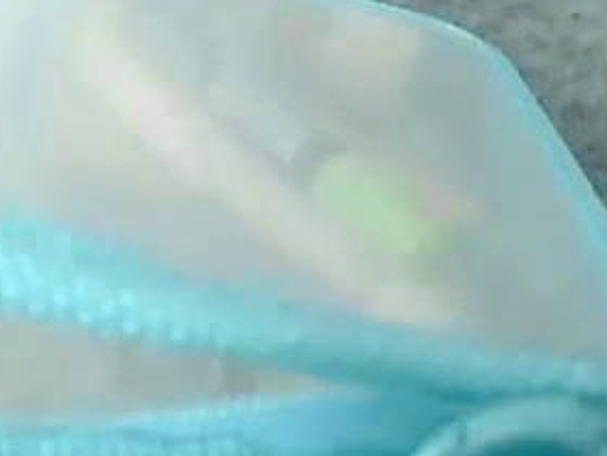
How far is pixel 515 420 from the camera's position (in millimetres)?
89

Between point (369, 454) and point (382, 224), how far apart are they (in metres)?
0.120

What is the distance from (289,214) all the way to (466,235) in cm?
3.8

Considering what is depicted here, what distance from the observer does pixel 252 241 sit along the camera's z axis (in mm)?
207

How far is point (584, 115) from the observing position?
23.6cm

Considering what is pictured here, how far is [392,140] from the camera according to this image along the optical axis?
0.743ft

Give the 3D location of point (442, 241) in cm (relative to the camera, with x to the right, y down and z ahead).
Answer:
(2.9, 0.3, 20.2)

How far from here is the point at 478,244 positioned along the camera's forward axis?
0.202 m

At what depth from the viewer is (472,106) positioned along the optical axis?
0.770 feet

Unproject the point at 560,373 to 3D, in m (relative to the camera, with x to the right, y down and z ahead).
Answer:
(0.024, 0.013, 0.087)

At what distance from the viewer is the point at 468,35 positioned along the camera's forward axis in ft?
0.840

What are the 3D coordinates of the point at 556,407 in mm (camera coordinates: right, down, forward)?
(24, 17, 89)

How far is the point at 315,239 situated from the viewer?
0.670 ft

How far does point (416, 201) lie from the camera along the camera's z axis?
21.1cm
